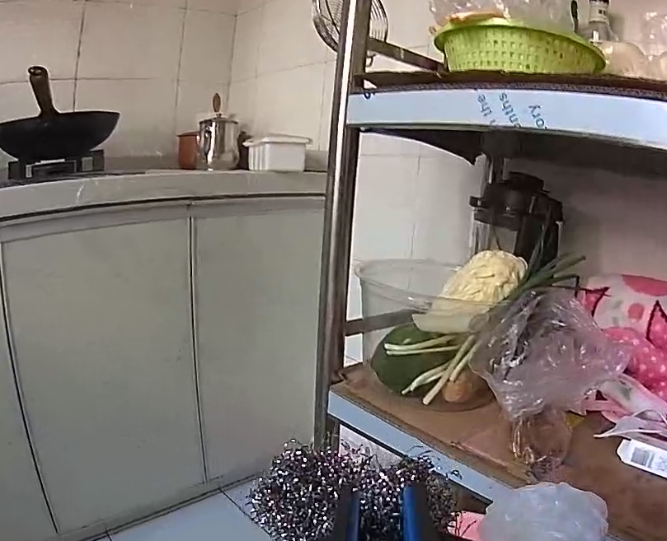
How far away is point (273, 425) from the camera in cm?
125.6

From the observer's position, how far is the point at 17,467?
818mm

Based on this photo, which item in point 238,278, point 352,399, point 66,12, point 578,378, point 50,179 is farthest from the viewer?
point 66,12

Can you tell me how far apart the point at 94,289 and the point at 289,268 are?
0.467 metres

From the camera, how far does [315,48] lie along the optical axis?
1293 millimetres

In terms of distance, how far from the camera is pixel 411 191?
3.547 ft

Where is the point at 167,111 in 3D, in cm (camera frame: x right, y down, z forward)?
(-52.0, -51.6, 149.5)

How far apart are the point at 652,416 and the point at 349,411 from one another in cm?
40.2

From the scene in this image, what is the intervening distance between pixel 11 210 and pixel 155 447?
600 mm

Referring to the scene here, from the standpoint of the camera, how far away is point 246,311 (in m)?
1.143

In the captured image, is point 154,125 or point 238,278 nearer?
point 238,278

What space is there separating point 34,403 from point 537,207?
941 mm

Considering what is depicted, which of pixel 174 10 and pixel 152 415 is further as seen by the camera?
pixel 174 10

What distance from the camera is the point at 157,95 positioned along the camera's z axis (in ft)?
4.802

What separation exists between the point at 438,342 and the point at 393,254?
1.797 ft

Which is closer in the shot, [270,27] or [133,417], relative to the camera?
[133,417]

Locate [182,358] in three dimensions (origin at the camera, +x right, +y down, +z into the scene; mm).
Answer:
(-328, 180, 1055)

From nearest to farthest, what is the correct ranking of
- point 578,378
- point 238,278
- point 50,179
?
point 578,378 < point 50,179 < point 238,278

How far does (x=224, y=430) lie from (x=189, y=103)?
3.336 ft

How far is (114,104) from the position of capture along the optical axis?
4.514 feet

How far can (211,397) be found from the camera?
1.118 metres

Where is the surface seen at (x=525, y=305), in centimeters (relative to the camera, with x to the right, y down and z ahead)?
(22.4, 3.6, 56.6)

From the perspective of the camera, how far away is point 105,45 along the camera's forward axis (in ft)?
4.313
